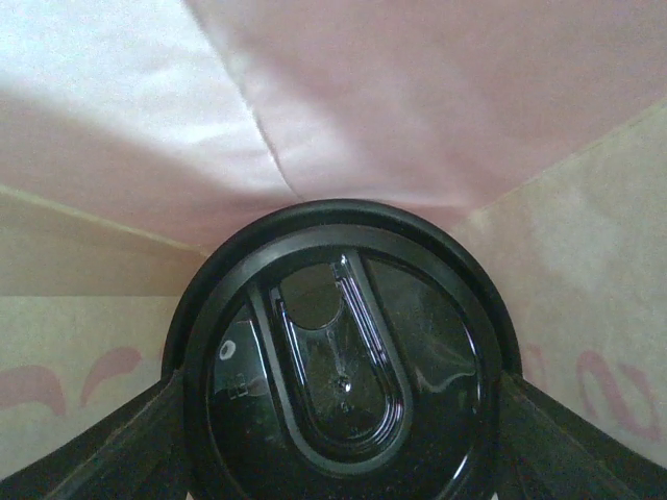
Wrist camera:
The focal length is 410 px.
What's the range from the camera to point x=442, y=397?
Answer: About 8.7 centimeters.
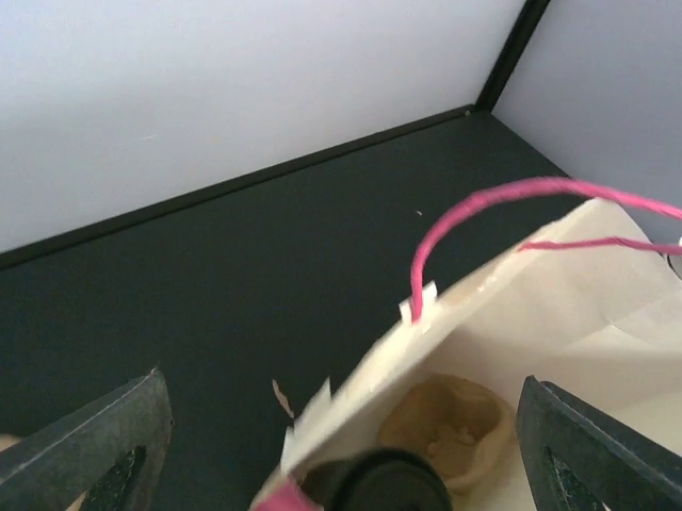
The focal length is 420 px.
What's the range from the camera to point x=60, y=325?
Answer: About 40.5 centimeters.
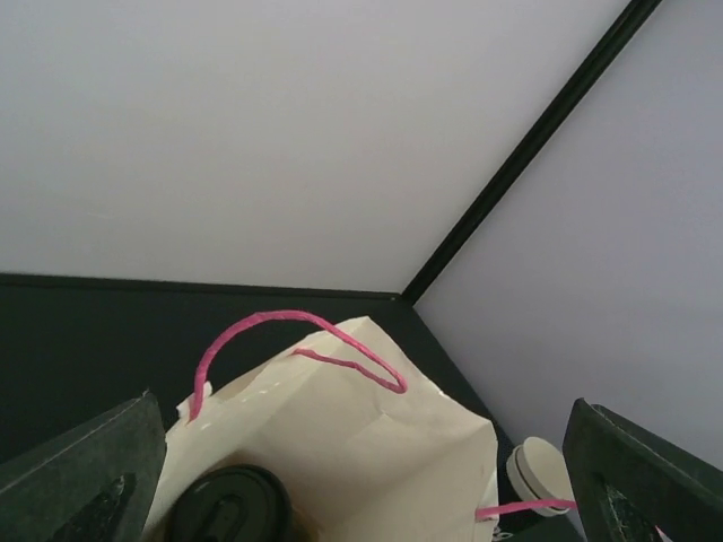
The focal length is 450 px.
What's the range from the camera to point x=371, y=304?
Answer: About 87.0 centimeters.
